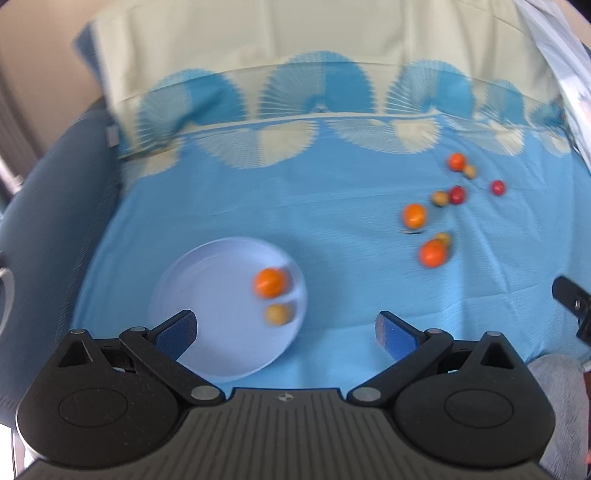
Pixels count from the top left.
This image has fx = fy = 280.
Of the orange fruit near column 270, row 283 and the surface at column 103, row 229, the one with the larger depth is the surface at column 103, row 229.
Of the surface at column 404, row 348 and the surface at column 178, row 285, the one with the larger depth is the surface at column 178, row 285.
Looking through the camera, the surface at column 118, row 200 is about 0.509 m away.
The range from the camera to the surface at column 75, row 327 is 0.322 m.
